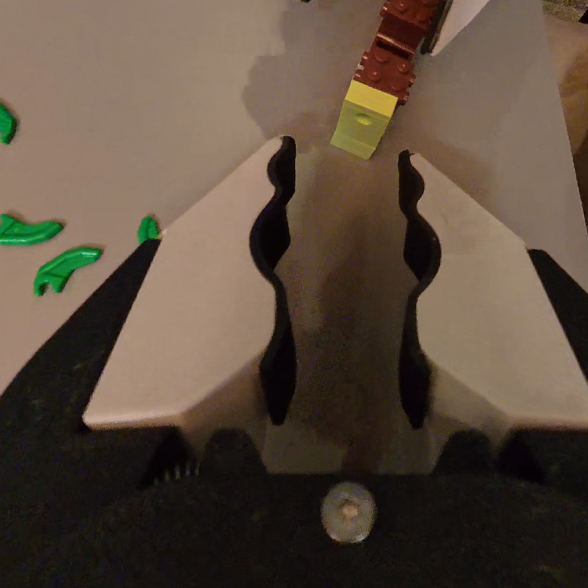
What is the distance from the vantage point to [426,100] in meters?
0.18

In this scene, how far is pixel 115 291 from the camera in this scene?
0.09 metres

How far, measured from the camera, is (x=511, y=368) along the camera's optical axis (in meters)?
0.07

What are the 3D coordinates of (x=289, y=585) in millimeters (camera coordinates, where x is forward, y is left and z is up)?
(52, 0, -27)

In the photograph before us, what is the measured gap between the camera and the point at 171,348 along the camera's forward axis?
79 mm

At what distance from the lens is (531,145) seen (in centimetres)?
18.1

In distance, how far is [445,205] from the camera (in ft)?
0.33

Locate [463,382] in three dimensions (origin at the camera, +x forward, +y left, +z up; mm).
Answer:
(69, -25, -12)

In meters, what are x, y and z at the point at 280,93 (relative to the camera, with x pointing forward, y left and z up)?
(0.167, 0.005, 0.078)

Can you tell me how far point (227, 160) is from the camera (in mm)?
161

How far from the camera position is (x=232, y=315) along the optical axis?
8.3 centimetres

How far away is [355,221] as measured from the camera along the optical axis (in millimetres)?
164
